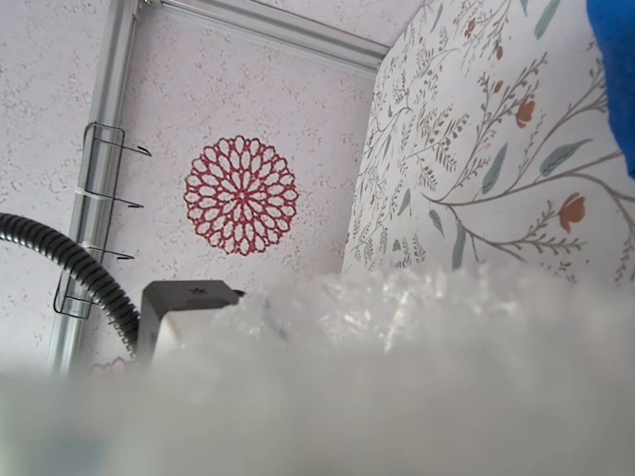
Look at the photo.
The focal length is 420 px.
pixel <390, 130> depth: 19.5 inches
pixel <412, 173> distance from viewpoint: 15.6 inches
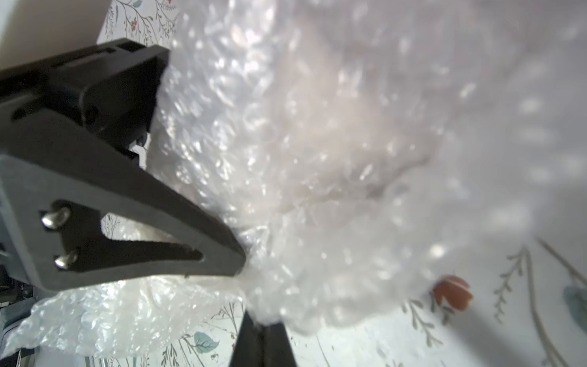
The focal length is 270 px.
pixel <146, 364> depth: 9.9 inches
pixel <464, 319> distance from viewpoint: 4.1 inches
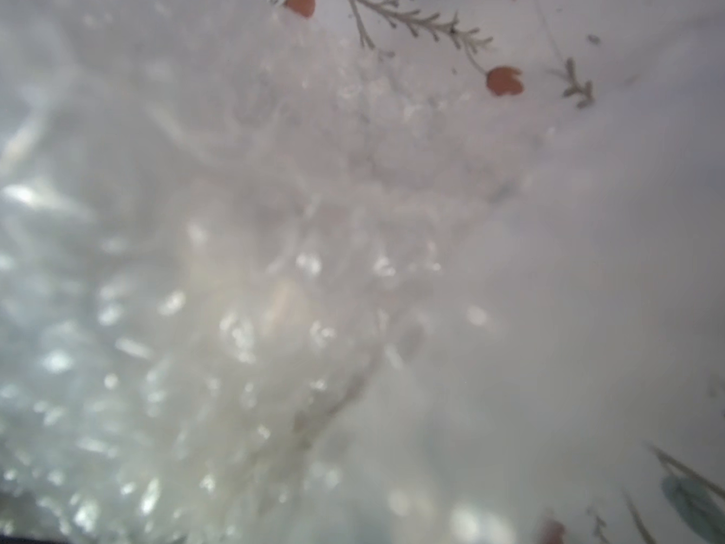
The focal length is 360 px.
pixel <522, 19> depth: 3.8 inches
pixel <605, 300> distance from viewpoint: 3.4 inches
